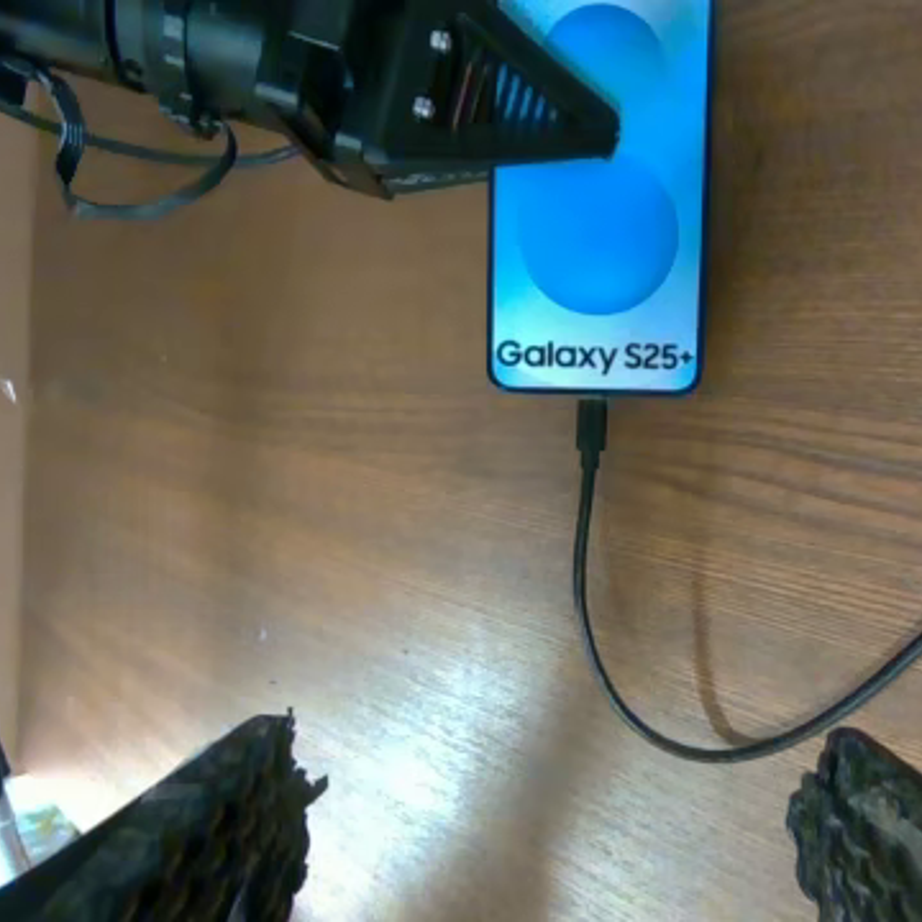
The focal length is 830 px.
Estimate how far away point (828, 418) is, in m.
0.28
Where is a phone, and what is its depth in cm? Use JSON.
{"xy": [595, 218], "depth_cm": 28.5}
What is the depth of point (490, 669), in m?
0.38
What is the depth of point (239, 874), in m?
0.08
